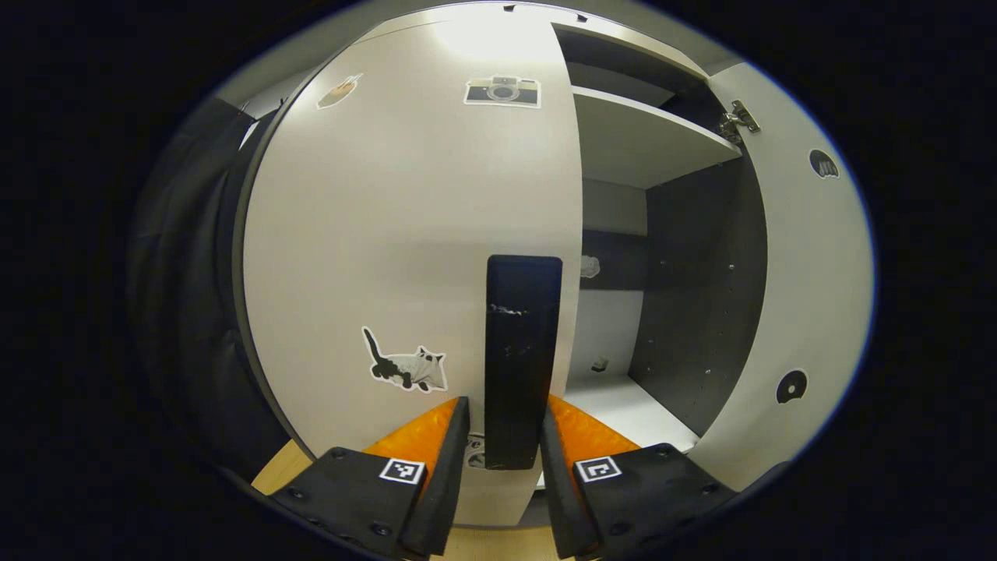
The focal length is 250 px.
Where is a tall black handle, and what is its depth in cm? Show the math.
Location: (522, 343)
Endpoints: (485, 361), (553, 364)
Span in pixels = √((553 − 485)² + (364 − 361)²) = 68 px
Physical span ≈ 2.9 cm
Distance from the camera = focal length × physical span / span in pixels = 250 × 2.9 / 68 = 10.7 cm
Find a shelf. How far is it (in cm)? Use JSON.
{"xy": [639, 140], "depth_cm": 21.3}
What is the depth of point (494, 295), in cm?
9.8
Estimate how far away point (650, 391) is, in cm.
36.6
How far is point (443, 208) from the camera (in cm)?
12.3
